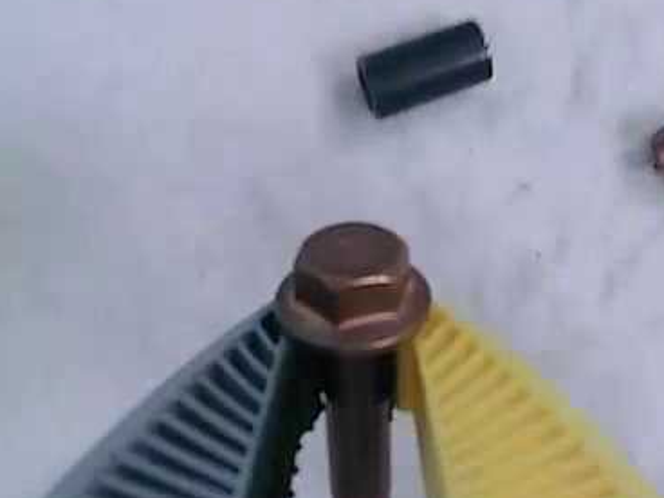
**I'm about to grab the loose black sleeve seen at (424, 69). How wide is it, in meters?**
I'd say 0.017 meters.

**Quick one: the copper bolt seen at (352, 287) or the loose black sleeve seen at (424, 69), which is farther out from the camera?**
The loose black sleeve is the more distant one.

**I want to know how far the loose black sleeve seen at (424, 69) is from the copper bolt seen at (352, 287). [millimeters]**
approx 117 millimeters

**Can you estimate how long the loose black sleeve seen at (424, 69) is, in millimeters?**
Best guess, 35 millimeters.

